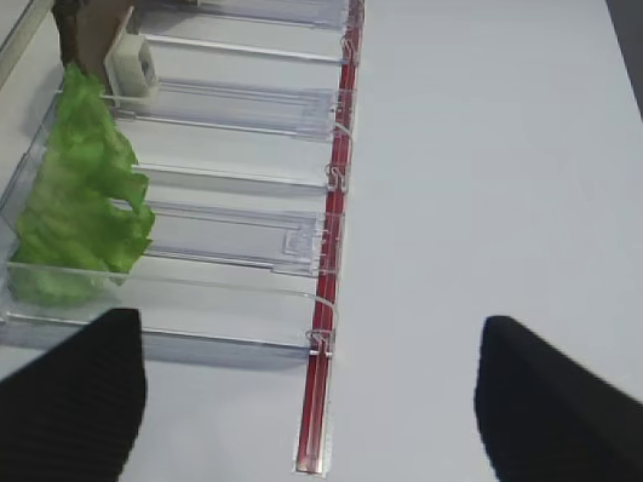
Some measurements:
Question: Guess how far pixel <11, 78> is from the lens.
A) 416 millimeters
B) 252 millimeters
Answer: A

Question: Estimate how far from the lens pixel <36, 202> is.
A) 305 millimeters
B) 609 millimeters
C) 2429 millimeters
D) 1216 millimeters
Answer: A

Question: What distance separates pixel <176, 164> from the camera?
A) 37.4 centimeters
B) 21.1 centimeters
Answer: A

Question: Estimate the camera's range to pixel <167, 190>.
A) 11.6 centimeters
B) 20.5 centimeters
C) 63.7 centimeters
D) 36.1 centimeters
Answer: D

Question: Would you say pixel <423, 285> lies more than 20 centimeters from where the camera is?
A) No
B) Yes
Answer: B

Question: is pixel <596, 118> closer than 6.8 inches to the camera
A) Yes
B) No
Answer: B

